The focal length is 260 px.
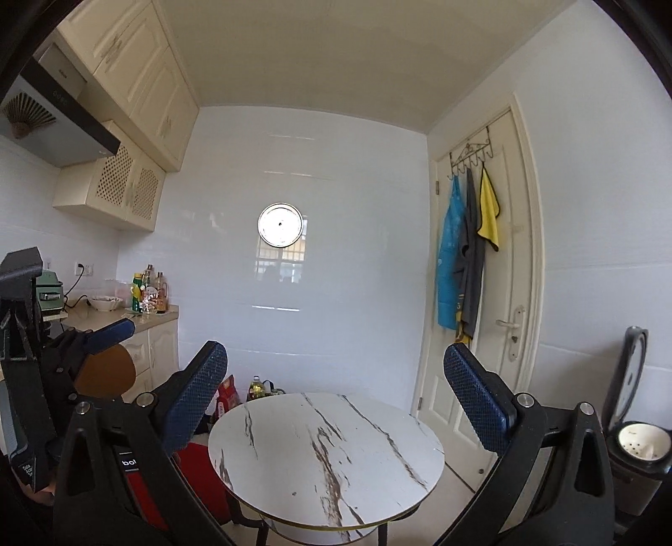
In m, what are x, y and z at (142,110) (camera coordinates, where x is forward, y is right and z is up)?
(0.861, -0.982, 0.834)

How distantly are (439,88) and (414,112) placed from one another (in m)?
0.334

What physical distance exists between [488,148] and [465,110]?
1.397 ft

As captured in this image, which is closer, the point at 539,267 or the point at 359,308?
the point at 539,267

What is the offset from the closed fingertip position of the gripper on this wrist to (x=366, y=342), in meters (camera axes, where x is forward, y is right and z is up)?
(1.566, 0.223, -0.442)

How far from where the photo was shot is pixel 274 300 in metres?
1.589

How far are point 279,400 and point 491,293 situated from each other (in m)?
1.113

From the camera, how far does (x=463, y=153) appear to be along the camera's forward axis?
4.636 feet

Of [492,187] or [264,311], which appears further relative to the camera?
[264,311]

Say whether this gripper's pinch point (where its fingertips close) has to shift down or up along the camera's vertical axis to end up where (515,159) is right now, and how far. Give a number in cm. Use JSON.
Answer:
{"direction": "up", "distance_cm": 60.2}

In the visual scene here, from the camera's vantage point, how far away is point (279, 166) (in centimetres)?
163.7

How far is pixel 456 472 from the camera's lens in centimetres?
105.0

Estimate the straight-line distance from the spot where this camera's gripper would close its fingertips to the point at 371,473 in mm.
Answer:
481

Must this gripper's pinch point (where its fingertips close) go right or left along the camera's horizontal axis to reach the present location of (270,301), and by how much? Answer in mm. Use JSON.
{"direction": "left", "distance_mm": 389}

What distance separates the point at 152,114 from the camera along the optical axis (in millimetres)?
968

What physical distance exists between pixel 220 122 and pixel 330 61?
0.912 m

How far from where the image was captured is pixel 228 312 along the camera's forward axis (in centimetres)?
152.4

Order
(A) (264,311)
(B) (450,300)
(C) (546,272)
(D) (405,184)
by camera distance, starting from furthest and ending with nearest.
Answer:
(D) (405,184), (A) (264,311), (B) (450,300), (C) (546,272)

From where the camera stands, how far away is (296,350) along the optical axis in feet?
5.246

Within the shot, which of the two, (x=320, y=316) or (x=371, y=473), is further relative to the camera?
(x=320, y=316)

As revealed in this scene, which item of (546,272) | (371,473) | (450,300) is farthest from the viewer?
(450,300)

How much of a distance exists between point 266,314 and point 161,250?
0.835 m

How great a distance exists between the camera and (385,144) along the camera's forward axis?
181.0 centimetres

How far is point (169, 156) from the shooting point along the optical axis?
4.285 ft

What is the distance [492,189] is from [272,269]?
4.559 ft

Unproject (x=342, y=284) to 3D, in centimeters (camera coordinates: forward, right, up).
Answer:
(168.1, 6.6, -8.1)

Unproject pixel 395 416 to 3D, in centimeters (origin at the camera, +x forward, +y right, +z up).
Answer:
(68.2, 18.8, -43.6)
